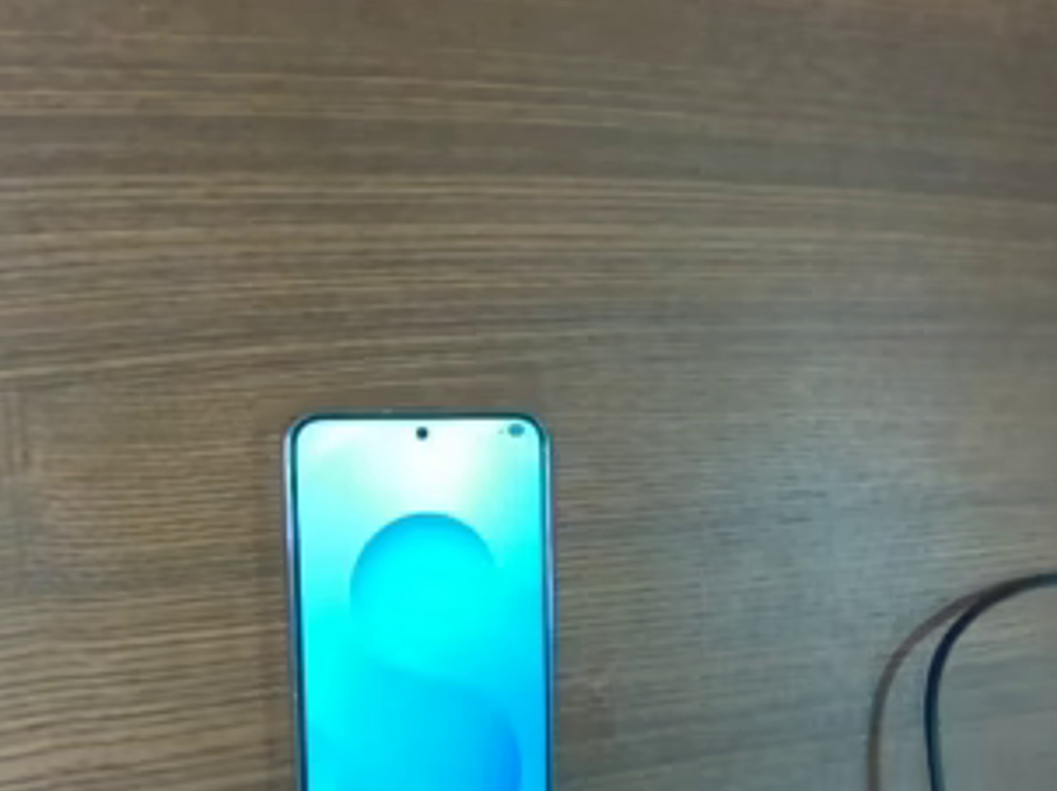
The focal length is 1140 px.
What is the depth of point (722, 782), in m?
0.34
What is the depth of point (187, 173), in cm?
27.9
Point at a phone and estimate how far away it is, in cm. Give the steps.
Pixel: (418, 488)
Endpoints: (300, 695), (552, 688)
Span in the image = sqrt((552 - 300)**2 + (695 - 688)**2) = 252 px
Real span ~ 6.9 cm
Distance = focal length * real span / span in the image = 1140 * 6.9 / 252 = 31.2 cm
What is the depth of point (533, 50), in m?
0.31
